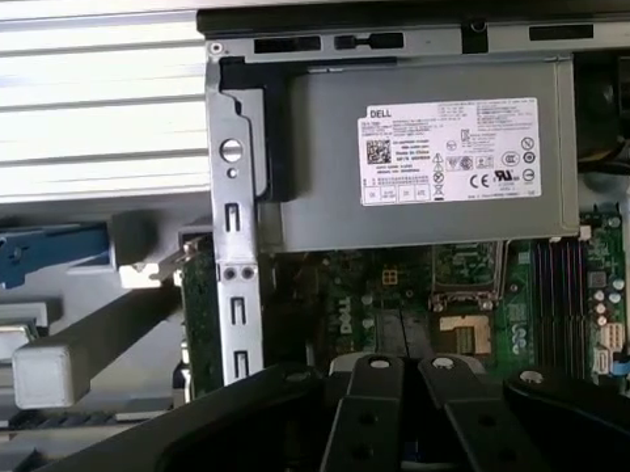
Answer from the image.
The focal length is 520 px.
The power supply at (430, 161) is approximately 7.8 centimeters in width.
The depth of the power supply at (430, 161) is 22.2 centimeters.
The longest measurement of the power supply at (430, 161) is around 12.1 centimeters.
